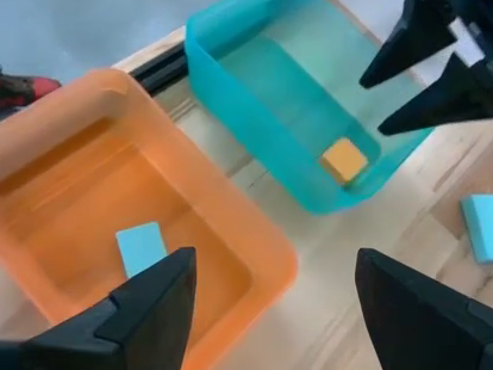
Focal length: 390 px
<question>From the hand camera, give the teal tray seen at (281, 54)'s vertical offset from the gripper centerline.</question>
<answer>Moving 61 mm up aligns it.</answer>
<question>Where is the teal block seen at (492, 248) left-right relative to the gripper fingers, and how far?</question>
<answer>From here, 203 mm right.</answer>
<question>distance camera the teal tray seen at (281, 54)</question>
<answer>That's 375 mm.</answer>
<question>Do we move right or left to line up with the orange tray seen at (85, 168)?</question>
<answer>left</answer>
